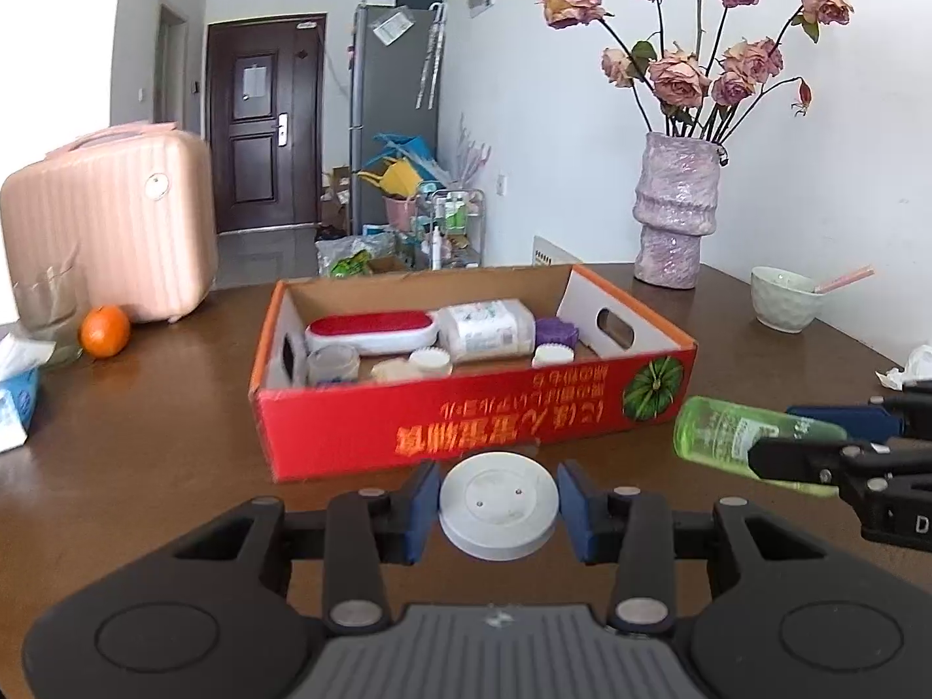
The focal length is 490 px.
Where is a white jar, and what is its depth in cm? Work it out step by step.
Location: (485, 329)
Opposite edges: (438, 335), (535, 326)
Apparent size = sqrt((535 - 438)^2 + (335 - 326)^2) = 97 px
Real size ≈ 9.1 cm
Depth = focal length * real size / apparent size = 490 * 9.1 / 97 = 46.0 cm
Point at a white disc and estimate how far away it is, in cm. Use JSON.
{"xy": [498, 514], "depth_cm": 13.6}
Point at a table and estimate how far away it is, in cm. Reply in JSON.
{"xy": [145, 437], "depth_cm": 31.3}
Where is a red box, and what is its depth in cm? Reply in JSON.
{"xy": [479, 431], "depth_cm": 32.7}
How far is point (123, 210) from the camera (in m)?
0.421
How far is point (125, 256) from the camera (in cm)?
44.4
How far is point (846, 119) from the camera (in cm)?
54.9
